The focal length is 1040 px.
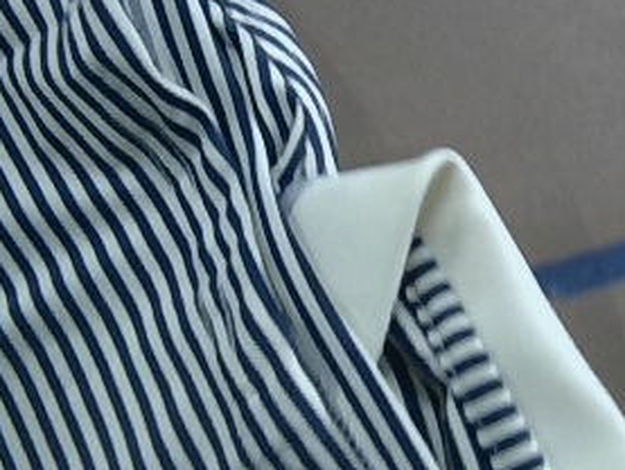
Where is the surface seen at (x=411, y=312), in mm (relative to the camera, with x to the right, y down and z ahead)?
(23, 18, 242)

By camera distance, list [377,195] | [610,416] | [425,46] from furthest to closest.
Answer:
[425,46] > [377,195] > [610,416]

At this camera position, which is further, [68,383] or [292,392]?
[68,383]

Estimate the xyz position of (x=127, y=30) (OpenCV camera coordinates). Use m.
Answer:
(-0.045, -0.050, 0.272)

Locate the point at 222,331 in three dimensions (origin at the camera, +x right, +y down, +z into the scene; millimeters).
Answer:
(-21, 23, 248)

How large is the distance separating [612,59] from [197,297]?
119 mm

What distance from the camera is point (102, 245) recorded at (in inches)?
10.40

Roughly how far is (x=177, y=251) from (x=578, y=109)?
10.5 centimetres

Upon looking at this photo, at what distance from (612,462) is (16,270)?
152 mm

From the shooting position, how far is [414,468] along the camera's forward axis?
0.226 m

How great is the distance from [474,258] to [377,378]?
1.43 inches

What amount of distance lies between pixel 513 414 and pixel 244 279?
0.231ft

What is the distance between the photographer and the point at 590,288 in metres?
0.244

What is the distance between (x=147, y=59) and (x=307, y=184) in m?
0.051

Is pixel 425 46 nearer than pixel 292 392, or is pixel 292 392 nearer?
pixel 292 392

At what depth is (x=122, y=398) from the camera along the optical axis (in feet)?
0.827

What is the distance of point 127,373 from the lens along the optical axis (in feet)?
0.833

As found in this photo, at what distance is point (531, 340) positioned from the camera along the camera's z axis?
0.234m

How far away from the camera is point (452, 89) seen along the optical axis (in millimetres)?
269

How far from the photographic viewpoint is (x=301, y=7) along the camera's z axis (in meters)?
0.286

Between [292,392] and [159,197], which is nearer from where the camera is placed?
[292,392]

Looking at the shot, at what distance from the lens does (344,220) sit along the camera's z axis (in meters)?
0.247

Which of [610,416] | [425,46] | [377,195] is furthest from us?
[425,46]
